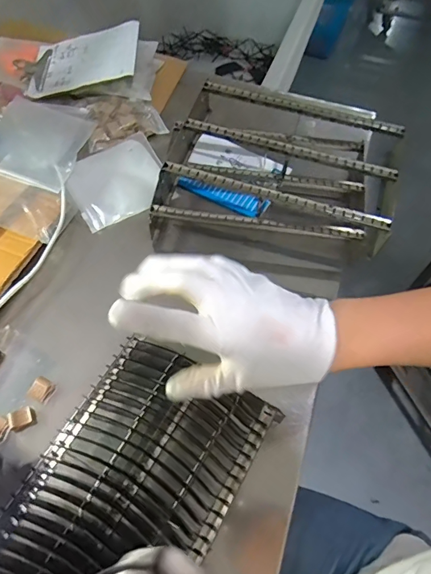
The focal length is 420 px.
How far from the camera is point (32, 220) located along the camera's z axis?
61.7 centimetres

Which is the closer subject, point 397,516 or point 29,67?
point 29,67

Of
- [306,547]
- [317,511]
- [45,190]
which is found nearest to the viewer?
[306,547]

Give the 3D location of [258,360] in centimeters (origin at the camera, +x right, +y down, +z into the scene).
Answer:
(3.2, 5.4, 30.7)

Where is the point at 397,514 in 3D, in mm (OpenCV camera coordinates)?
(534, 667, 1219)

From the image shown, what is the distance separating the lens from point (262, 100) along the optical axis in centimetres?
62.7

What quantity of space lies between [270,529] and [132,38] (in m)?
0.90

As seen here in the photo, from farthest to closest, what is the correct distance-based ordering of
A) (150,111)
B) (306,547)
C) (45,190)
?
(150,111), (45,190), (306,547)

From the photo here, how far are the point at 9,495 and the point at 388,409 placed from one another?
1148mm

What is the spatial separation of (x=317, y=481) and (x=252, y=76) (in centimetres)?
179.2

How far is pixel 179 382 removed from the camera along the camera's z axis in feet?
1.07

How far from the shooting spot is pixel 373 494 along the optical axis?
4.015 ft

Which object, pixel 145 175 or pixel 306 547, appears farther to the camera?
pixel 145 175

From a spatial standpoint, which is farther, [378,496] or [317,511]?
[378,496]

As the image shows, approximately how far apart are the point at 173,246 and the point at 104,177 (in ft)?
0.56

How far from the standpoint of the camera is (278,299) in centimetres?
32.3

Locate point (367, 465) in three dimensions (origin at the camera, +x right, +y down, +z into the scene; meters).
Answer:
(0.456, 0.538, 1.253)

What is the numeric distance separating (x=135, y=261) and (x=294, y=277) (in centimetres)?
25.6

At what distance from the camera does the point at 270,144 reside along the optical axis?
581 millimetres

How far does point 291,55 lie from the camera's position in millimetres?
1176

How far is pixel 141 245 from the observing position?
643mm

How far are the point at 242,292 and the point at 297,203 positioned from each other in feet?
0.90

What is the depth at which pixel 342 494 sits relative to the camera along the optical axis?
1.20 metres
